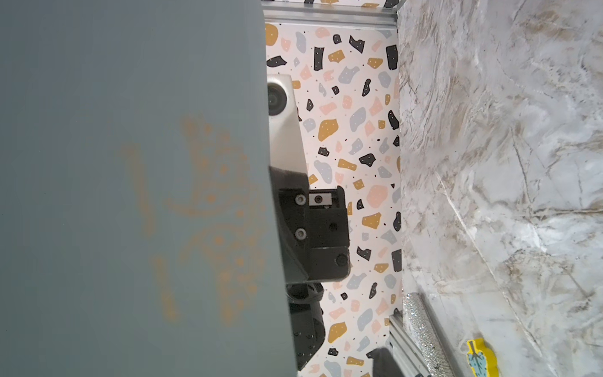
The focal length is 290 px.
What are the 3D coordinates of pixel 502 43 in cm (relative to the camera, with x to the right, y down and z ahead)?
(25.7, -17.3, 34.6)

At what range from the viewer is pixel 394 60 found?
0.73 metres

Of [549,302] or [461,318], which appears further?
[461,318]

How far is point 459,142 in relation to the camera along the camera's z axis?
437mm

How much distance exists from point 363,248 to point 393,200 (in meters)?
0.14

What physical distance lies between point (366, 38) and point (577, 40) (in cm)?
52.7

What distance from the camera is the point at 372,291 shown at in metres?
0.76

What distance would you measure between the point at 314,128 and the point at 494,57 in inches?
16.95

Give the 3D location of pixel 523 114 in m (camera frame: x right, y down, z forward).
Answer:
(0.264, -0.082, 0.315)

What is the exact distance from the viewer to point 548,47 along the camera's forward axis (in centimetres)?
28.3

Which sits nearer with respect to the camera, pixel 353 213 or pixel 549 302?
pixel 549 302

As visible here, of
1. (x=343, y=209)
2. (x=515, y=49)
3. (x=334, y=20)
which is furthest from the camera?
(x=334, y=20)

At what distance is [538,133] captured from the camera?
0.973 ft

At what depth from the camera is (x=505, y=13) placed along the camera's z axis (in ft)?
1.11

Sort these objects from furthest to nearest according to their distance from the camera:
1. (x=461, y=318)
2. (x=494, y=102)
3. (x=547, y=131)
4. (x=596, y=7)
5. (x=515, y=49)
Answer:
(x=461, y=318) > (x=494, y=102) > (x=515, y=49) > (x=547, y=131) > (x=596, y=7)

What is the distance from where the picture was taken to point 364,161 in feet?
2.43

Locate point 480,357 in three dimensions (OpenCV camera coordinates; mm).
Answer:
(259, 227, 379)

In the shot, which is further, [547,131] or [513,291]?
[513,291]

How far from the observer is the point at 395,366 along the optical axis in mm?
78

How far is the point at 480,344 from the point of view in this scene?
1.284 ft

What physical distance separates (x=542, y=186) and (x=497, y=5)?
0.740 feet

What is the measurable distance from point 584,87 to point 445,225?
0.28 metres

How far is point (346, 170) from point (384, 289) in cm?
32.7
